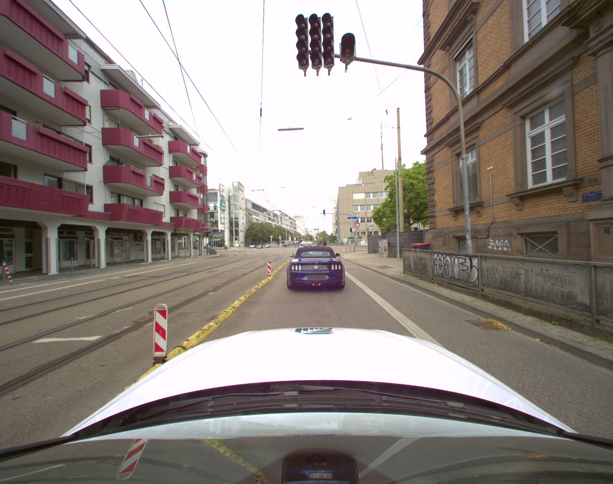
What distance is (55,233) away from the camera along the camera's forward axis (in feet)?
44.3

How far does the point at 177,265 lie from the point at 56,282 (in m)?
7.16

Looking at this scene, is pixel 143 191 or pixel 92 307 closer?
pixel 92 307

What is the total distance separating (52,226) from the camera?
13329mm

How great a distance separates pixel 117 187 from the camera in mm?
17987

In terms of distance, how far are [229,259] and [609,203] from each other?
23.9 meters

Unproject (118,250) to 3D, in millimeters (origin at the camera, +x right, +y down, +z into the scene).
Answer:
(-19008, 942, 22623)

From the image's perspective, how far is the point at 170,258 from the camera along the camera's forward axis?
2493 cm

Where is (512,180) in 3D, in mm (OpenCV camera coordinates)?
(6606, -1948, 7504)

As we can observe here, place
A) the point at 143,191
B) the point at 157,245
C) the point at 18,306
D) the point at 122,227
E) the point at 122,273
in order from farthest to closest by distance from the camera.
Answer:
1. the point at 157,245
2. the point at 143,191
3. the point at 122,227
4. the point at 122,273
5. the point at 18,306

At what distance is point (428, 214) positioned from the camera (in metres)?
12.3

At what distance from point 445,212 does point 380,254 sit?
8041 mm

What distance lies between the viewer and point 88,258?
1947 centimetres

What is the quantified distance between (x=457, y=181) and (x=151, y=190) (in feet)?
73.3

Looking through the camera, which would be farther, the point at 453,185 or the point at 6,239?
the point at 6,239

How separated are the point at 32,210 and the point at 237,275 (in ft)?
36.5

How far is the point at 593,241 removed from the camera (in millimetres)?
5071

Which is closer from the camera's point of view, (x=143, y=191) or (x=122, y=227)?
(x=122, y=227)

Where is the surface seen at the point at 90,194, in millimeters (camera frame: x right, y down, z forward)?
(-15315, -3173, 15969)

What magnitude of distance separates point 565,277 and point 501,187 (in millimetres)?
5587

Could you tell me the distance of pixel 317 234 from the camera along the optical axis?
78.0 m

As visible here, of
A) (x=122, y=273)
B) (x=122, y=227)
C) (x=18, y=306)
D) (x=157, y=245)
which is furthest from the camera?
(x=157, y=245)

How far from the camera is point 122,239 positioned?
23.5m
